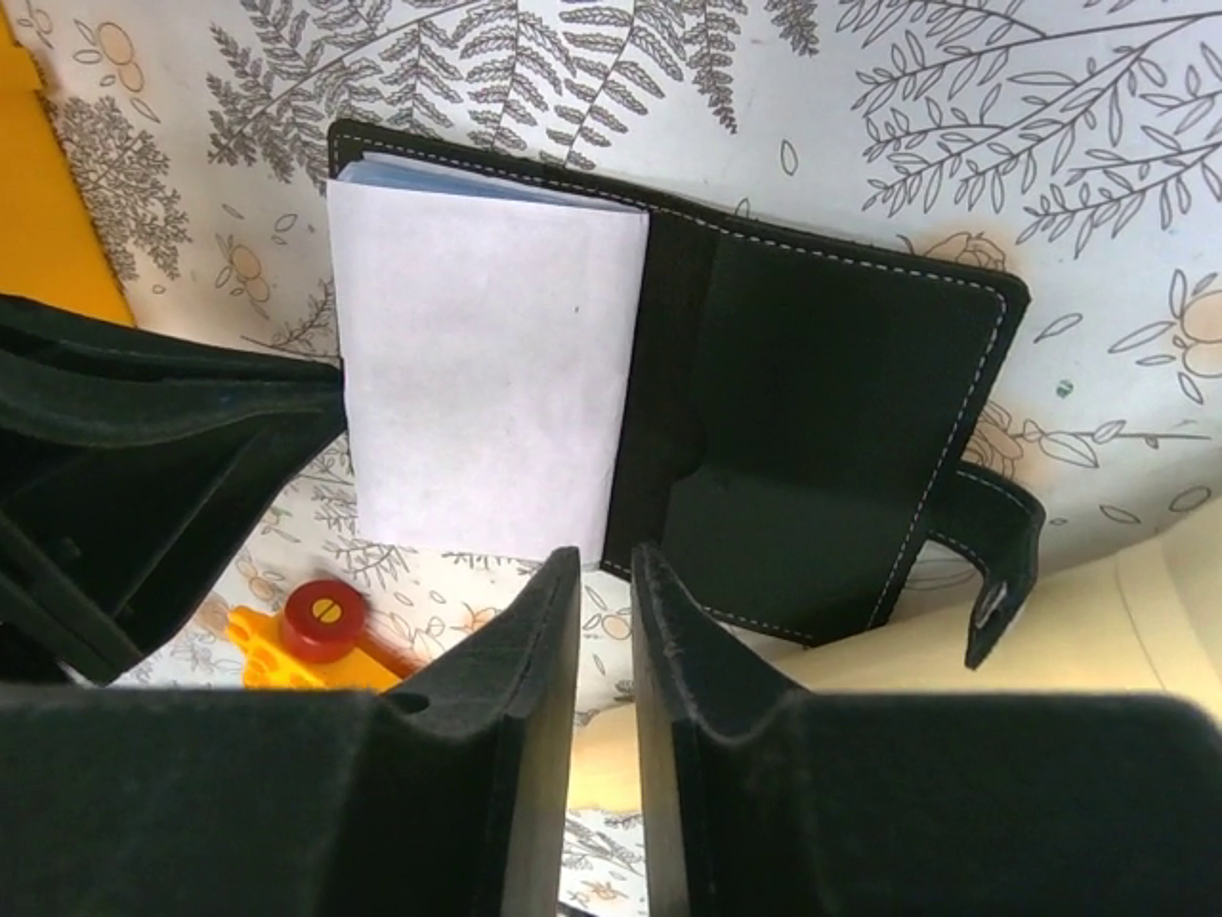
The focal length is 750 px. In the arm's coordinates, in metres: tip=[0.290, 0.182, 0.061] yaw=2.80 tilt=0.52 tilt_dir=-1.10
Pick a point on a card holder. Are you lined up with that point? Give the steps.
Card holder: pixel (812, 377)
Where the gripper would land: (673, 468)
Offset right in the picture ≈ 0.029 m
Offset up in the picture ≈ 0.028 m
Picture right, in the arm's axes = (cos(yaw), sin(yaw)) = (cos(2.80), sin(2.80)) = (-0.942, 0.335)
Picture up, in the arm's axes = (-sin(yaw), cos(yaw)) = (-0.335, -0.942)
Move = offset right * picture right + offset up * picture up = 0.029 * (-0.942, 0.335) + 0.028 * (-0.335, -0.942) = (-0.037, -0.017) m
Goal = tip + move = (0.290, 0.182) + (-0.037, -0.017) = (0.253, 0.165) m
Length of the move = sqrt((-0.037)^2 + (-0.017)^2) = 0.041 m
Lined up (within 0.02 m)? 0.041 >= 0.02, so no
